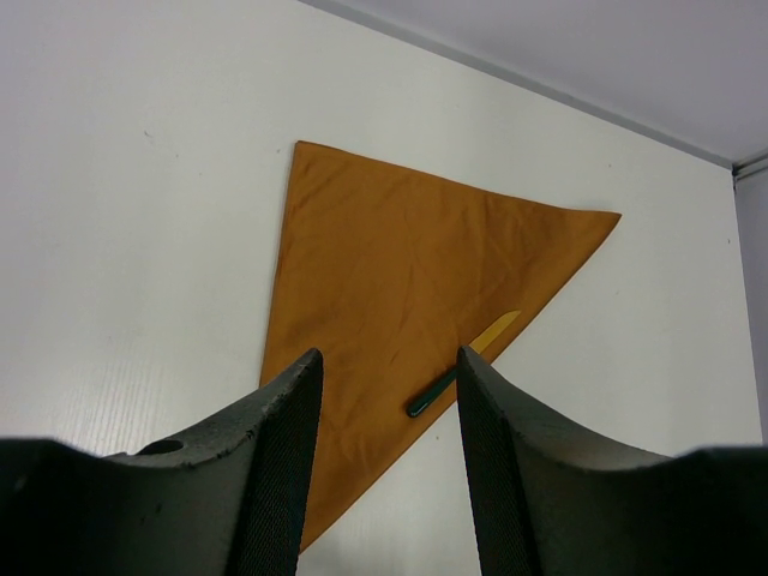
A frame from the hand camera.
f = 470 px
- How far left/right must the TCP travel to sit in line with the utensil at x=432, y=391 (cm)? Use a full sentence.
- Centering the tool tip on the utensil at x=432, y=391 calls for a sideways translation of 5 centimeters right.
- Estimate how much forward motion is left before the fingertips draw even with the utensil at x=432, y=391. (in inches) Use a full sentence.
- Ignoring sideways offset, the utensil at x=432, y=391 is ahead of the fingertips along the tool axis by 6 inches.
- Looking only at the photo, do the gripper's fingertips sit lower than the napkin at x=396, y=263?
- Yes.
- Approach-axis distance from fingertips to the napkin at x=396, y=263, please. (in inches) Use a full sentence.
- The approach depth from the fingertips to the napkin at x=396, y=263 is about 11 inches.
